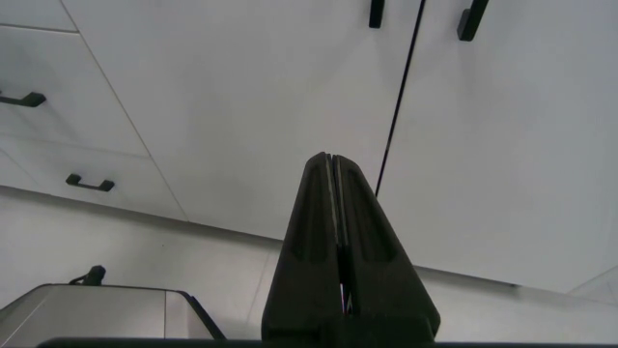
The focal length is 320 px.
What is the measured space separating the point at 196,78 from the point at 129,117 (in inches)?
6.31

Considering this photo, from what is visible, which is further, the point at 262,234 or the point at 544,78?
the point at 262,234

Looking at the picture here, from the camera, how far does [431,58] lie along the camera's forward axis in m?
0.343

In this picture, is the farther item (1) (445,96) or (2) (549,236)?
(2) (549,236)

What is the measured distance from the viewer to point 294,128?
0.453 m

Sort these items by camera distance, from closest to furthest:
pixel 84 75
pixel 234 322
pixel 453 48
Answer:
pixel 453 48 → pixel 84 75 → pixel 234 322

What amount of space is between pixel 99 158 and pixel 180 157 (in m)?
0.182

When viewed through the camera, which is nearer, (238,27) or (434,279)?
(238,27)

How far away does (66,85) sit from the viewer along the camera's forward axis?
46.7 centimetres

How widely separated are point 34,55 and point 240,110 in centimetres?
29.7

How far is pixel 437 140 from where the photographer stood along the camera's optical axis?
0.429m

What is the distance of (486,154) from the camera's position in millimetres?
432

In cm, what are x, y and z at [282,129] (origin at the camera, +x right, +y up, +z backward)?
(-3.8, 6.6, -45.9)

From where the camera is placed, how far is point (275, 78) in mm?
395

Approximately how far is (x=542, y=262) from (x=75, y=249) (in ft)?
3.491

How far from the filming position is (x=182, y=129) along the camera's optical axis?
49.5 cm

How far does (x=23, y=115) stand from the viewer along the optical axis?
21.48 inches

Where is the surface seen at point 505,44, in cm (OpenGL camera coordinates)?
(20.0, 13.2, -31.9)

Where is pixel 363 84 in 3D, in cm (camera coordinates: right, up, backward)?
(6.6, 10.8, -38.1)

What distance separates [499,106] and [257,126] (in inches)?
12.39

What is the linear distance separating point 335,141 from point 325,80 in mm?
102

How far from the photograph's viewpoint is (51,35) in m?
0.403

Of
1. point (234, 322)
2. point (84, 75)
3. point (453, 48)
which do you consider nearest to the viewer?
point (453, 48)
